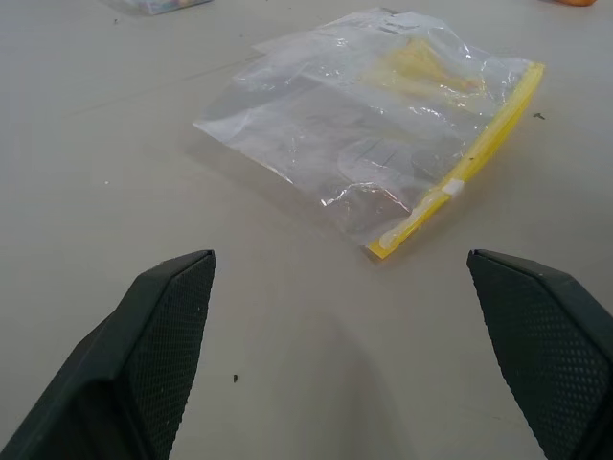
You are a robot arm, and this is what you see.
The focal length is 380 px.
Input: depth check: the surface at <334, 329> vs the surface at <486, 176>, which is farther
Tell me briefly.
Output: Probably the surface at <486, 176>.
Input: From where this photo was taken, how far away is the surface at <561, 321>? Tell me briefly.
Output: Somewhere near 6.6cm.
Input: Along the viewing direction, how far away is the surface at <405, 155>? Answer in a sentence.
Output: The depth is 20.9cm.
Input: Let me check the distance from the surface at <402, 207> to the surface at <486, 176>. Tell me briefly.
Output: About 5.2cm.
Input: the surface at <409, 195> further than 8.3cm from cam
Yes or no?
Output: Yes.
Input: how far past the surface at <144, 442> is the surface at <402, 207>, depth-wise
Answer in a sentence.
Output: I'd say 12.3cm.
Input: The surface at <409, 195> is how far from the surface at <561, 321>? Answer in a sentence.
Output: It comes to 12.9cm.
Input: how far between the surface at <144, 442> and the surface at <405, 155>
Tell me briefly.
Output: Approximately 18.6cm.
